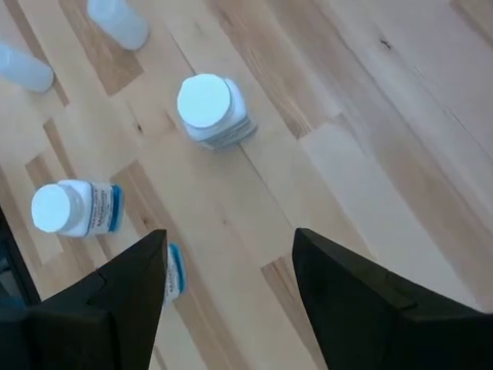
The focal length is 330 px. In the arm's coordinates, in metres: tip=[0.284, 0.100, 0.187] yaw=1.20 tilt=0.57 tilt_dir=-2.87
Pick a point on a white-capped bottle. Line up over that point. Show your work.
White-capped bottle: at (220, 124)
Where the gripper would land: (295, 228)
Offset right in the picture ≈ -0.041 m
Offset up in the picture ≈ 0.075 m
Picture right, in the arm's axes = (cos(yaw), sin(yaw)) = (cos(1.20), sin(1.20)) = (0.362, 0.932)
Picture up, in the arm's axes = (-sin(yaw), cos(yaw)) = (-0.932, 0.362)
Move = offset right × picture right + offset up × picture up = -0.041 × (0.362, 0.932) + 0.075 × (-0.932, 0.362) = (-0.085, -0.011) m
Goal = tip + move = (0.284, 0.100) + (-0.085, -0.011) = (0.199, 0.089) m
Distance to move = √((-0.085)² + (-0.011)²) = 0.086 m
Lined up to begin with (within 0.02 m)? 0.086 ≥ 0.02, so no
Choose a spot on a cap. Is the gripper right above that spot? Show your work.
Cap: at (203, 102)
Where the gripper would land: (295, 228)
Offset right in the picture ≈ -0.051 m
Offset up in the picture ≈ 0.091 m
Picture right, in the arm's axes = (cos(yaw), sin(yaw)) = (cos(1.20), sin(1.20)) = (0.362, 0.932)
Picture up, in the arm's axes = (-sin(yaw), cos(yaw)) = (-0.932, 0.362)
Move = offset right × picture right + offset up × picture up = -0.051 × (0.362, 0.932) + 0.091 × (-0.932, 0.362) = (-0.103, -0.015) m
Goal = tip + move = (0.284, 0.100) + (-0.103, -0.015) = (0.181, 0.085) m
Distance to move = √((-0.103)² + (-0.015)²) = 0.104 m
Lined up (within 0.02 m)? 0.104 ≥ 0.02, so no
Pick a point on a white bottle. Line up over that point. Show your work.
White bottle: at (12, 63)
Where the gripper would land: (295, 228)
Offset right in the picture ≈ -0.258 m
Offset up in the picture ≈ 0.161 m
Picture right, in the arm's axes = (cos(yaw), sin(yaw)) = (cos(1.20), sin(1.20)) = (0.362, 0.932)
Picture up, in the arm's axes = (-sin(yaw), cos(yaw)) = (-0.932, 0.362)
Move = offset right × picture right + offset up × picture up = -0.258 × (0.362, 0.932) + 0.161 × (-0.932, 0.362) = (-0.243, -0.182) m
Goal = tip + move = (0.284, 0.100) + (-0.243, -0.182) = (0.041, -0.082) m
Distance to move = √((-0.243)² + (-0.182)²) = 0.304 m
Lined up to begin with (within 0.02 m)? 0.304 ≥ 0.02, so no
